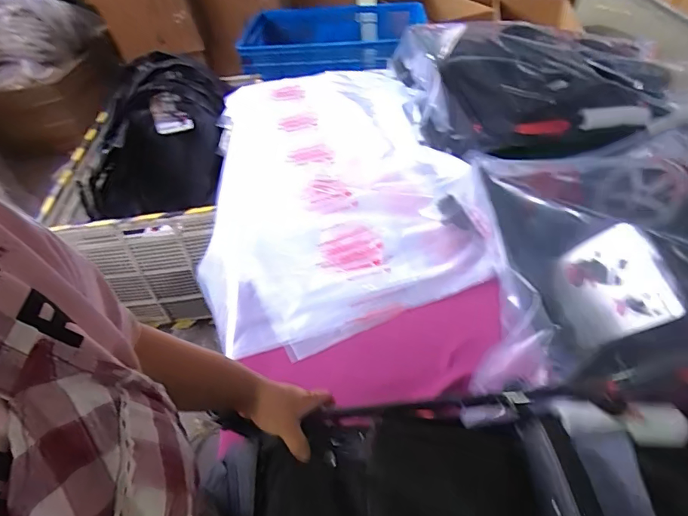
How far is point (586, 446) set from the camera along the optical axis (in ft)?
1.491

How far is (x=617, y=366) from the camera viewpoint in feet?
1.963

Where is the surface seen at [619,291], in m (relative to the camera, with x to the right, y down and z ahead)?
(0.358, 0.044, 0.568)

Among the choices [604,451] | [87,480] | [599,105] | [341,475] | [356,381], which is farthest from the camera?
[599,105]

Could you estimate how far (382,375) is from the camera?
29.35 inches

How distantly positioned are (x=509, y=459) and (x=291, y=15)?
190.1 cm

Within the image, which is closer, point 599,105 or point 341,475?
point 341,475

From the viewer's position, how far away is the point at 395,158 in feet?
3.604

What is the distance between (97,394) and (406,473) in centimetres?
31.4

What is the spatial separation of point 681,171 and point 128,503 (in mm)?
732

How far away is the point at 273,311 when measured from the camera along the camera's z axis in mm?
805

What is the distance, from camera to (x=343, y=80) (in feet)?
4.215

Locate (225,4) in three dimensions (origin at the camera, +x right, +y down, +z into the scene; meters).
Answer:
(-0.476, -1.013, 1.750)

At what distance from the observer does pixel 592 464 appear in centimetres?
44.3

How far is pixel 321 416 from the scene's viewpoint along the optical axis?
1.890ft

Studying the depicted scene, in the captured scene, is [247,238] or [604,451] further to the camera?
[247,238]

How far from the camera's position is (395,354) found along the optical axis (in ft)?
2.518

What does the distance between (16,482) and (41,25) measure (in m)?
1.983

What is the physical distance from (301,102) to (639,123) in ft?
2.800

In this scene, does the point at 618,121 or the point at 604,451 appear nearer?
the point at 604,451

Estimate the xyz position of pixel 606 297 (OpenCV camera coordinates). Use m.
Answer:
(0.348, 0.052, 0.578)

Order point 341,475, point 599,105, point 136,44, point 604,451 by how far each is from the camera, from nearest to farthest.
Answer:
point 604,451 → point 341,475 → point 599,105 → point 136,44

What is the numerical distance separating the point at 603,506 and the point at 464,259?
50.7 centimetres
